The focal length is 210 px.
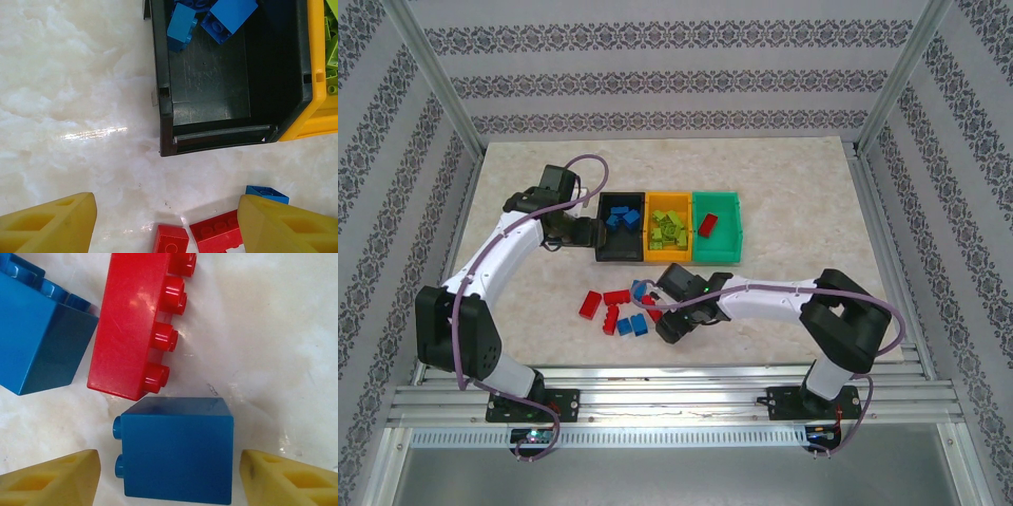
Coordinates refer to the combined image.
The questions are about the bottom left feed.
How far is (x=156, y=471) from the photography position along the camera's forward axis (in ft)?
0.236

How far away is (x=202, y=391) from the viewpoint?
0.322 ft

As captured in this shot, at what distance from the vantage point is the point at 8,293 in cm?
7.2

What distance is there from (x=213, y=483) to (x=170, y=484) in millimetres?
14

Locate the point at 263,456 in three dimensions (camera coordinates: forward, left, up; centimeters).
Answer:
(8.1, -3.7, -2.9)

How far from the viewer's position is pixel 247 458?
8.6 cm

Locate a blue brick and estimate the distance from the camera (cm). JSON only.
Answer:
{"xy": [177, 451], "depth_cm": 7.0}

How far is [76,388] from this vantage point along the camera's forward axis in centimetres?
10.7

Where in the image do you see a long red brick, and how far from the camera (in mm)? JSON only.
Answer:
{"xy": [137, 322], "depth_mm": 68}

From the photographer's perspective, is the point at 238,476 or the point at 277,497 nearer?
the point at 277,497

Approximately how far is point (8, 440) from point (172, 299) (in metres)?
0.121

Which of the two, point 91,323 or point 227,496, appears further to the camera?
point 91,323

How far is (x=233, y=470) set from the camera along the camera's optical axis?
0.331ft

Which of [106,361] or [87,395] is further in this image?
[87,395]

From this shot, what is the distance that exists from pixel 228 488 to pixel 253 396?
1.70 inches

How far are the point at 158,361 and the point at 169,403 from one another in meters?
0.018

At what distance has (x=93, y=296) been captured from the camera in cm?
10.0

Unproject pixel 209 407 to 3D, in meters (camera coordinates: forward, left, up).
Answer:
(0.078, -0.015, -0.010)

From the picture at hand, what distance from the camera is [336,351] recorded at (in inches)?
3.46
